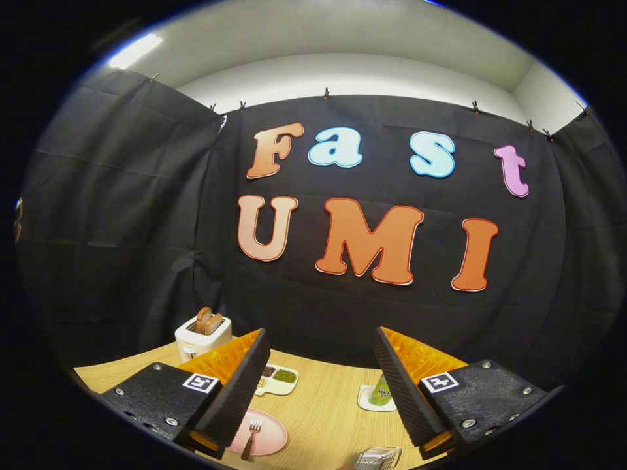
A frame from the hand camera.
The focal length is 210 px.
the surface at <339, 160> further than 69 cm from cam yes
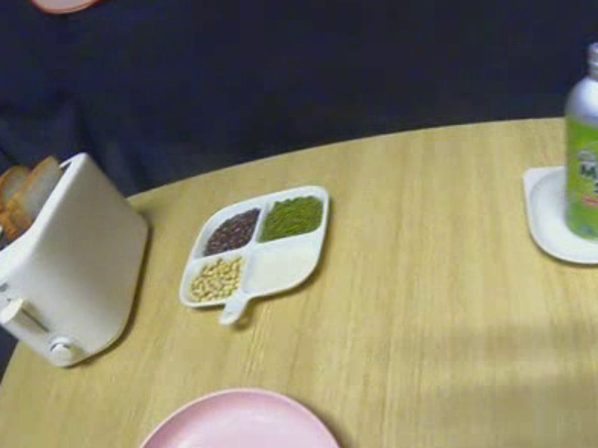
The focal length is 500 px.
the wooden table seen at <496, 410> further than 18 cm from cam yes
